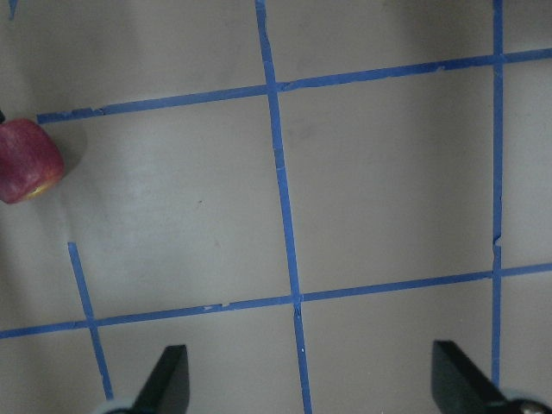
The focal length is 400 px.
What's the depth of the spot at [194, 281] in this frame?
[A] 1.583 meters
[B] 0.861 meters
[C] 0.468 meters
[C] 0.468 meters
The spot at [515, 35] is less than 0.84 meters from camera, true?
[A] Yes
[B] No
[A] Yes
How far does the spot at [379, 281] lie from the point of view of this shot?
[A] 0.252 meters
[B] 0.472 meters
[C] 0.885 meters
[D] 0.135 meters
[B] 0.472 meters
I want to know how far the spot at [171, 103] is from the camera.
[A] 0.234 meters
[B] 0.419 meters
[B] 0.419 meters
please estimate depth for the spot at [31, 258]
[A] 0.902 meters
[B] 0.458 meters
[B] 0.458 meters
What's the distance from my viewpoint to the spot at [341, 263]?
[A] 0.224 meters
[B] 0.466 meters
[B] 0.466 meters
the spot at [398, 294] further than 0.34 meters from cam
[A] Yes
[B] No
[A] Yes
